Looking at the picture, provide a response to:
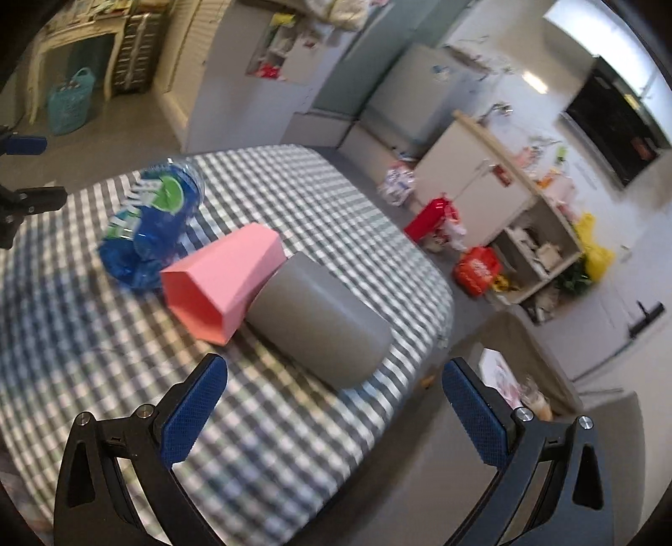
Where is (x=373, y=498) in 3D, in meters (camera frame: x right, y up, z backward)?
(0.070, -0.406, -0.358)

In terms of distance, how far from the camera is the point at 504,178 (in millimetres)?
1271

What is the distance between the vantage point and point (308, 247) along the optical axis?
1.024 ft

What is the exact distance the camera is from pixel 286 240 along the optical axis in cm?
29.9

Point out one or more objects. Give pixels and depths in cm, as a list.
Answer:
- pink hexagonal cup (223, 279): 16.7 cm
- blue-labelled bottle (156, 214): 16.0 cm
- checked tablecloth (269, 424): 17.8 cm
- grey cup (324, 319): 19.0 cm

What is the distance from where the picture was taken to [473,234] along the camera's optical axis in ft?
5.02

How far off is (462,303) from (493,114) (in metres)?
1.47

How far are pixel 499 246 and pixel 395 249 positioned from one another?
1591 millimetres

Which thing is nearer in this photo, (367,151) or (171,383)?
(171,383)

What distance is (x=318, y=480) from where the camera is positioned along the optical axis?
16.5 centimetres

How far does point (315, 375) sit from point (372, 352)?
5.6 cm

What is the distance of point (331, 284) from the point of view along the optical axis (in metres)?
0.20

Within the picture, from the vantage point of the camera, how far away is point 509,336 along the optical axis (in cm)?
72.3

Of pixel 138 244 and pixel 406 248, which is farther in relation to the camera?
pixel 406 248

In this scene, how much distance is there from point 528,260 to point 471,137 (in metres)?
0.89

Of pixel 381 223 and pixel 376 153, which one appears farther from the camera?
pixel 376 153

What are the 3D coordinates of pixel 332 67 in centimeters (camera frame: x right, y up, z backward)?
(-2.6, 124.5, -112.1)

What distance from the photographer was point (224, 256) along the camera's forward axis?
7.08 inches
